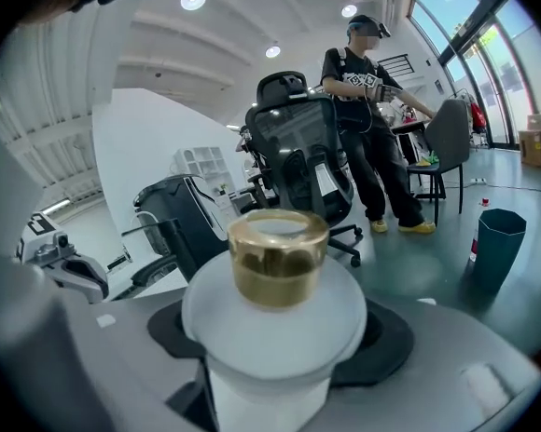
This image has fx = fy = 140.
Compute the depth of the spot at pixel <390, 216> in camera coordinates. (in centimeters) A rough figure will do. I'd estimate 102 cm.
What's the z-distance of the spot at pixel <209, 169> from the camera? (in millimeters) It's roughly 2568 mm from the lens.
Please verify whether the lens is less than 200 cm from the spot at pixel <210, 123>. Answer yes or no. no
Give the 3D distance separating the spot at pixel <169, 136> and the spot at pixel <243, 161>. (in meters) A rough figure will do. About 1.93 m apart.
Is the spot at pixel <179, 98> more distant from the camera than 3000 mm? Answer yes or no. yes
